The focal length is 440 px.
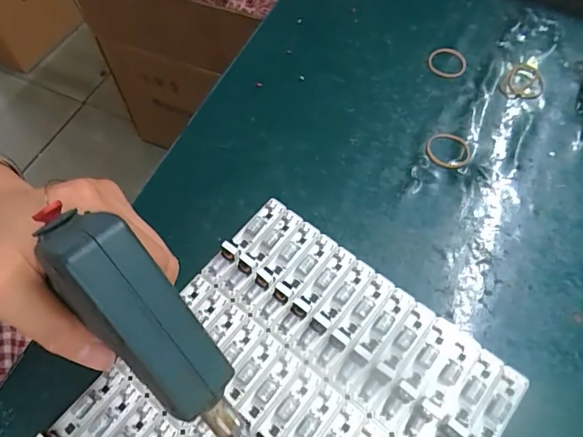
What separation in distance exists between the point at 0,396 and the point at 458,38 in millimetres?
435

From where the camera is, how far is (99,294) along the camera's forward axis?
0.146m

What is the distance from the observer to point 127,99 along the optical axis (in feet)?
3.610

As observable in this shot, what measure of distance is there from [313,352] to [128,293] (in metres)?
0.149

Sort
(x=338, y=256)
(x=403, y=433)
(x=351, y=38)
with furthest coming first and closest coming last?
(x=351, y=38) → (x=338, y=256) → (x=403, y=433)

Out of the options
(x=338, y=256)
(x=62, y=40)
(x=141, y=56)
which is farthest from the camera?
(x=62, y=40)

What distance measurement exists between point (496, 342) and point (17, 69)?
153.0 centimetres

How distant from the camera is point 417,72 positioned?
376 millimetres

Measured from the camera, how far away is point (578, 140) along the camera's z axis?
0.347 metres

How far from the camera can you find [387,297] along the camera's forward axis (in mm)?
287

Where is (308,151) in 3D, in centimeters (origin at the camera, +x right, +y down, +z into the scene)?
(1.2, -5.2, 34.2)

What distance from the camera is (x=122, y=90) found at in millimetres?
1079

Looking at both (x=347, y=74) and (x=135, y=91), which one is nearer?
(x=347, y=74)

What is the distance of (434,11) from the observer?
16.29 inches

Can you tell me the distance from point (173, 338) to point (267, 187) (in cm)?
17.8

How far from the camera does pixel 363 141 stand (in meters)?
0.344

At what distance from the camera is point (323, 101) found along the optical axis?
0.364 metres

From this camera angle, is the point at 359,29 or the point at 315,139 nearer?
the point at 315,139

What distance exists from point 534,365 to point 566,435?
0.122ft

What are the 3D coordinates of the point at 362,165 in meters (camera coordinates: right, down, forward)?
(0.052, -0.039, 0.334)

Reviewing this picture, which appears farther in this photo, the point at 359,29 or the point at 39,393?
the point at 359,29

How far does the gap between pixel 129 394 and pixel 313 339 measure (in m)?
0.114

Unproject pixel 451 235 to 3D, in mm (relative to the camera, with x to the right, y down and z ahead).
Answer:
(107, 11, 306)
